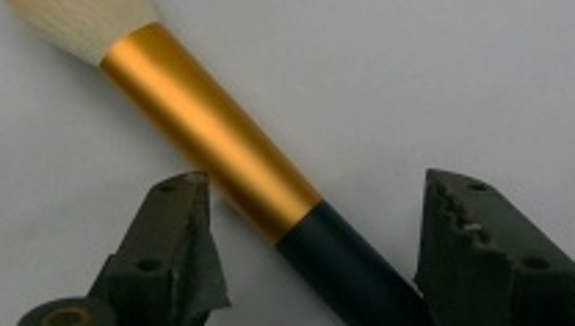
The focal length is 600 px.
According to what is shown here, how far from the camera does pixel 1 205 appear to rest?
12.0 cm

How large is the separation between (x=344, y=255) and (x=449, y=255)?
29 mm

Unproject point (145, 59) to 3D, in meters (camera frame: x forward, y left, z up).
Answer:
(0.113, 0.027, 0.020)

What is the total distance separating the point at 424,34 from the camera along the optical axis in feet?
0.413

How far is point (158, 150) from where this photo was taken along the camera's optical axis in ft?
0.401

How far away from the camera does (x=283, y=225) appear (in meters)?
0.111

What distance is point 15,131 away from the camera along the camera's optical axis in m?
0.123

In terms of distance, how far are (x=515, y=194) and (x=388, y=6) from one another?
0.152 feet

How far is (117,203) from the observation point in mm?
120

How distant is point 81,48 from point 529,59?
0.090 meters

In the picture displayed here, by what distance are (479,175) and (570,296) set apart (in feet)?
0.180

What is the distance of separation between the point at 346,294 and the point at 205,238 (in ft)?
0.100

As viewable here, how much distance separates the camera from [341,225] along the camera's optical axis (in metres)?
0.113

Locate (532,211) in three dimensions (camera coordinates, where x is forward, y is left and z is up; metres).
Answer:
(0.119, -0.048, -0.010)

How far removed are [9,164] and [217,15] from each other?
0.053 m

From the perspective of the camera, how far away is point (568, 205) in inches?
4.71

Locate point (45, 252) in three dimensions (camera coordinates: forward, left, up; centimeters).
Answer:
(11.9, 4.9, -1.8)

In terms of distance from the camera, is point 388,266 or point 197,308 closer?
point 197,308

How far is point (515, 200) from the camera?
12.0 cm

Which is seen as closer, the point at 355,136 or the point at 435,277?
the point at 435,277

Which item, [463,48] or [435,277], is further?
[463,48]
